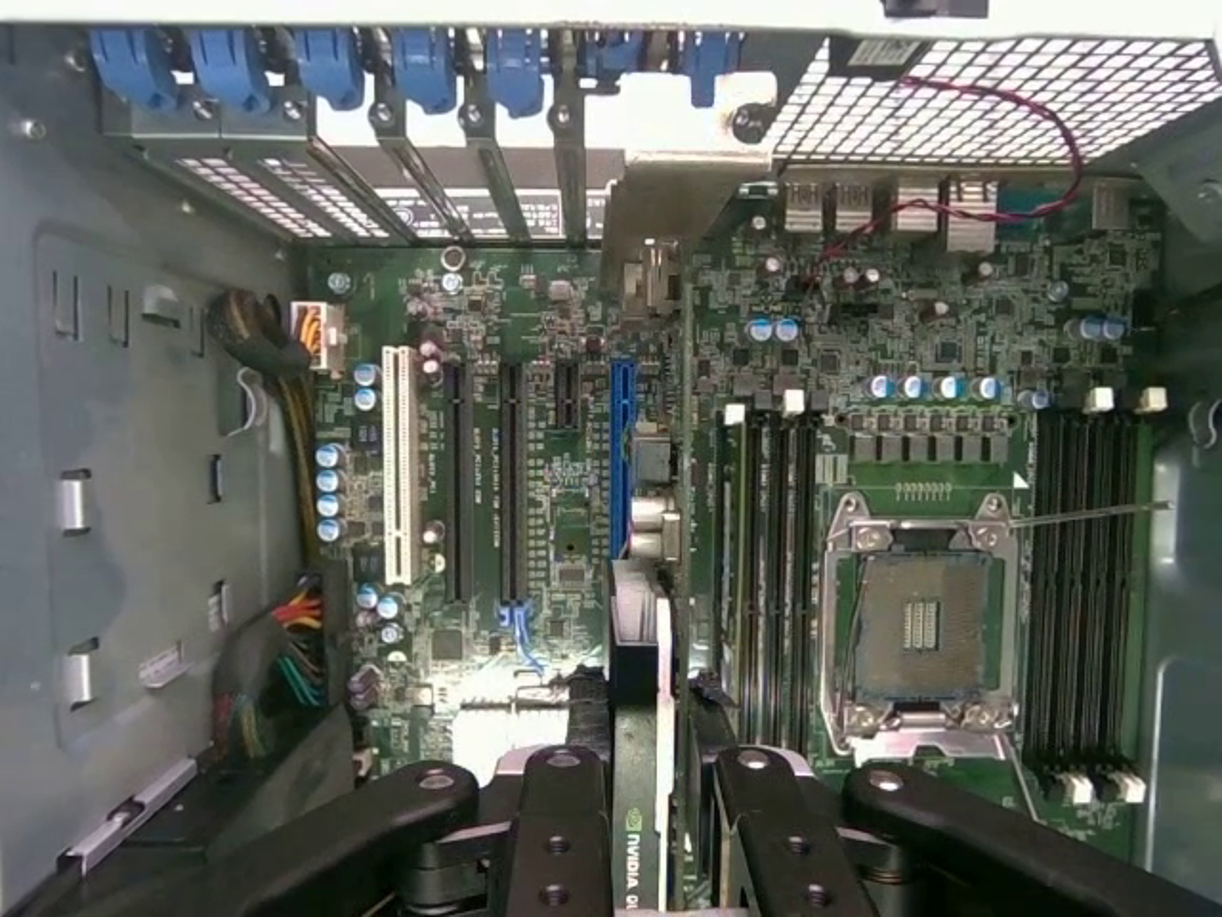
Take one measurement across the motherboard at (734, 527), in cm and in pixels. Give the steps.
True size ≈ 31.1 cm
Endpoints: (319, 527), (1140, 527)
Size in the image = 1140 − 319 = 821 px
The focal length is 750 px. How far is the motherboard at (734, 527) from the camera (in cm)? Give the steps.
Distance = focal length × true size / size in the image = 750 × 31.1 / 821 = 28.4 cm
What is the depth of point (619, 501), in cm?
28.1
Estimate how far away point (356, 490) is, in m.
0.280
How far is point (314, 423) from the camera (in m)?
0.279
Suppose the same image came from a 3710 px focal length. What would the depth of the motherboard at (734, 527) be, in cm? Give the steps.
Distance = focal length × true size / size in the image = 3710 × 31.1 / 821 = 140.5 cm
